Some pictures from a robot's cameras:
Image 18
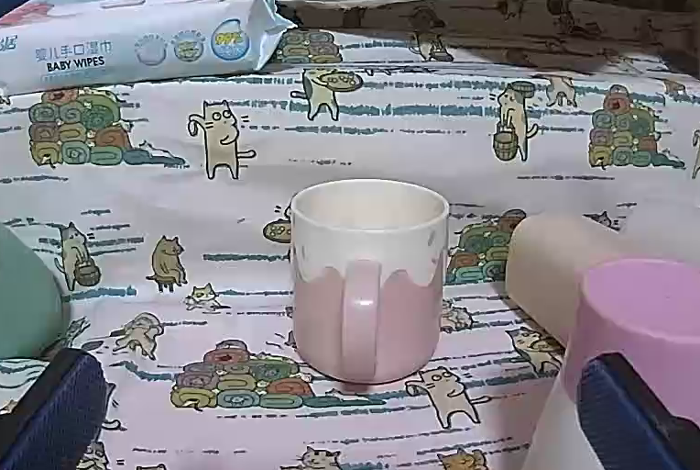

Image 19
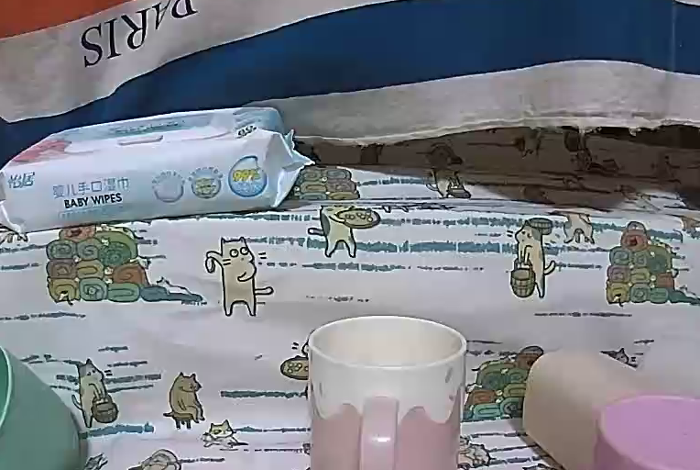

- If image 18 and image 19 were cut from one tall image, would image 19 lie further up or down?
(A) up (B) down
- A
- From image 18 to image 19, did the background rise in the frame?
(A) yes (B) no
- B
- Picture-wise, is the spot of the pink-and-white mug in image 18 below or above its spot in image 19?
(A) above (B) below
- A
